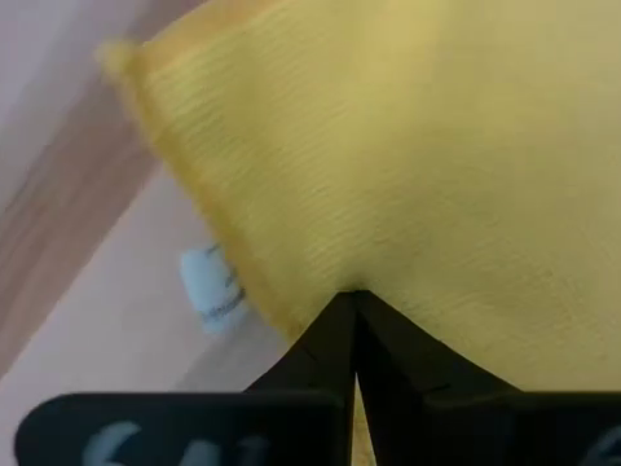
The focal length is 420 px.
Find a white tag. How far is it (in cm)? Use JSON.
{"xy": [208, 276], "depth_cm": 11.1}
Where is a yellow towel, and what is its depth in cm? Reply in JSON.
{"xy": [446, 154], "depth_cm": 9.7}
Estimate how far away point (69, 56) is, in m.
0.108
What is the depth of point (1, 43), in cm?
11.1
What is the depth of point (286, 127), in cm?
10.0
